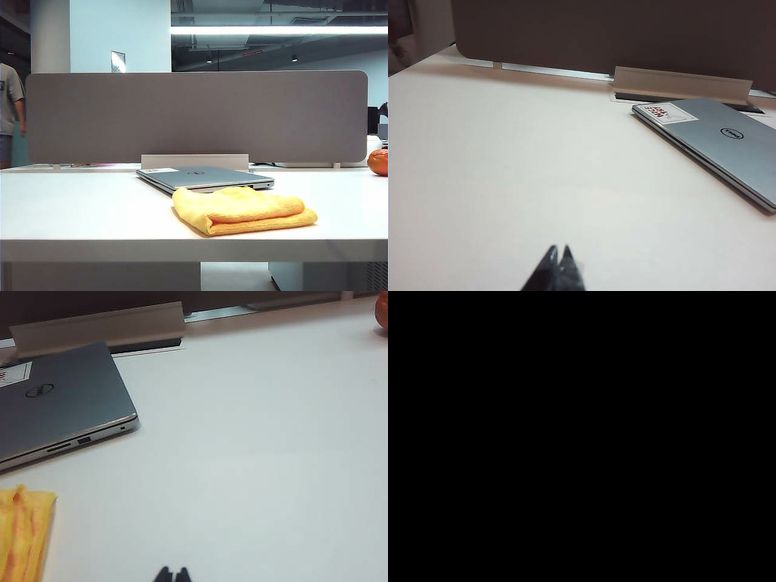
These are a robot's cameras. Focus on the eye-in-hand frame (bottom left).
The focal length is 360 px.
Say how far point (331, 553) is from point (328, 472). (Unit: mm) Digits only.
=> 86
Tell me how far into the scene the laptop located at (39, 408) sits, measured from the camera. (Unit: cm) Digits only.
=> 48.0
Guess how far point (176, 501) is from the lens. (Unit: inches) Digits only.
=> 12.5
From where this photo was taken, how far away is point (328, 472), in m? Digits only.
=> 0.310
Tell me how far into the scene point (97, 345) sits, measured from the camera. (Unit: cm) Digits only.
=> 66.8
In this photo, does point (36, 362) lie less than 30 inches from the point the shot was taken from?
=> Yep.
